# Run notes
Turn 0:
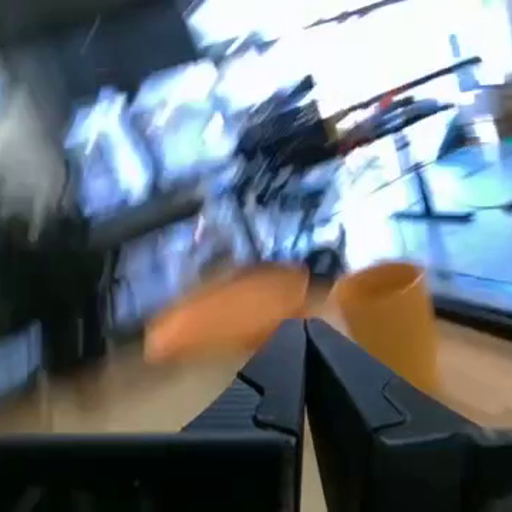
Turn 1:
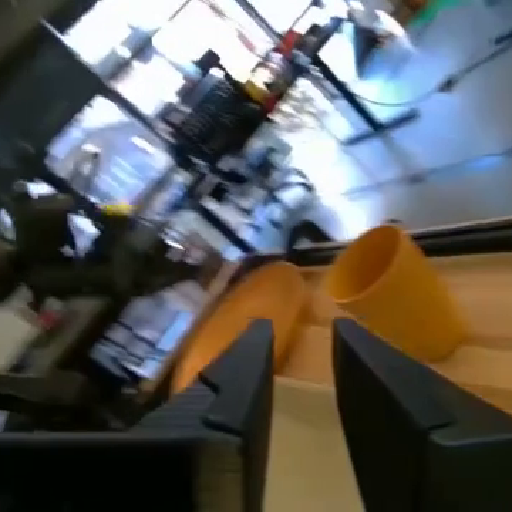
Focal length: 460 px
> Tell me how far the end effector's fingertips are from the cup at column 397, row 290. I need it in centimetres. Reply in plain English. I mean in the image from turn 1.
Something like 24.0cm.
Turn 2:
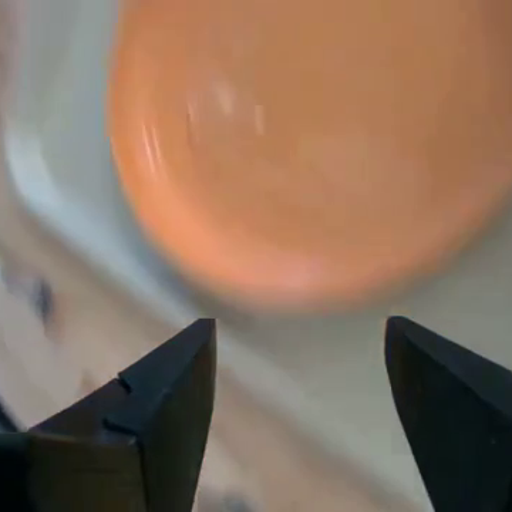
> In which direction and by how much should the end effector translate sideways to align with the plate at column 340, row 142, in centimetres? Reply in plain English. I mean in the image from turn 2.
It comes to 3.1cm to the right.
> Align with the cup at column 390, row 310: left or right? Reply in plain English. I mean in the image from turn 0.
Right, as far as I can tell.
